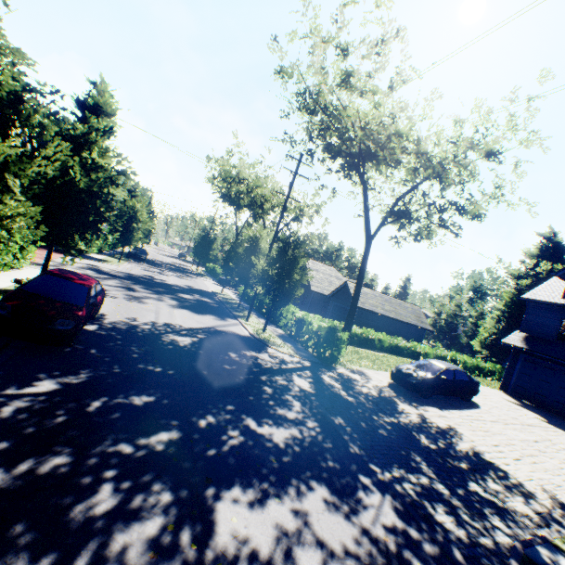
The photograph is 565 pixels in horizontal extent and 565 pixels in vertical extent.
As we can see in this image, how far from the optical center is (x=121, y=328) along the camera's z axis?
11.2 meters

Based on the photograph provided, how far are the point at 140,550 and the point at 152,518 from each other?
47 centimetres

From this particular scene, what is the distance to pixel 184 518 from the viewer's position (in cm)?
425

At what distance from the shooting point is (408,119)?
1721cm

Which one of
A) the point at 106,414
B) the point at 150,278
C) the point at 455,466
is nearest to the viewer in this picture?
the point at 106,414

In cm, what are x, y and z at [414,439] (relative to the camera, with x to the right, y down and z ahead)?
(440, 526, 998)

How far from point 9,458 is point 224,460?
3.35m

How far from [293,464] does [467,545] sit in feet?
11.5

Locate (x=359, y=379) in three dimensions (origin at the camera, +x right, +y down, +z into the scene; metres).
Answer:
(3.87, 4.92, 14.99)

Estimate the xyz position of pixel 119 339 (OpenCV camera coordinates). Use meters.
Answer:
(-5.61, 1.95, 10.09)

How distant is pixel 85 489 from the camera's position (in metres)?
4.18

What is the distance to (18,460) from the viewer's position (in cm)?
427

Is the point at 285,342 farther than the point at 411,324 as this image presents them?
No

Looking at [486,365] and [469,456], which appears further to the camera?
[486,365]

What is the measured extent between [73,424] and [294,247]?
14108mm

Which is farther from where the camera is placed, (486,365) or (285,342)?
(486,365)

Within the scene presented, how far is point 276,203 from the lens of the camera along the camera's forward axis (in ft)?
103

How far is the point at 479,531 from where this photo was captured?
20.3 ft

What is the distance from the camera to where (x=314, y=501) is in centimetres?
548

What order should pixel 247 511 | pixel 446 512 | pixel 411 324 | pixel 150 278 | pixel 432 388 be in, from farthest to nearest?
pixel 411 324 → pixel 150 278 → pixel 432 388 → pixel 446 512 → pixel 247 511

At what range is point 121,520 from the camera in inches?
154

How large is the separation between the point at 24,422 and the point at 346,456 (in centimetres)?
675

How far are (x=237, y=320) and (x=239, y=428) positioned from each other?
13.6 meters
